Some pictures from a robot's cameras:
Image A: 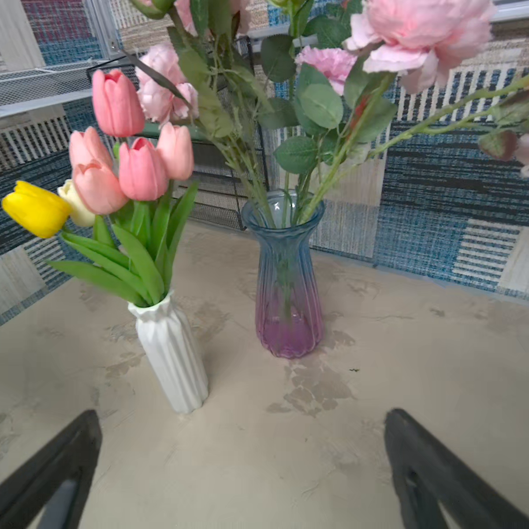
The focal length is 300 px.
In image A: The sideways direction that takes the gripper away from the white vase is right.
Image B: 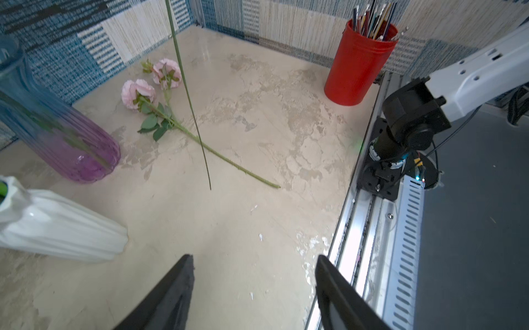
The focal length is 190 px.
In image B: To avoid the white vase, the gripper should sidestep right.
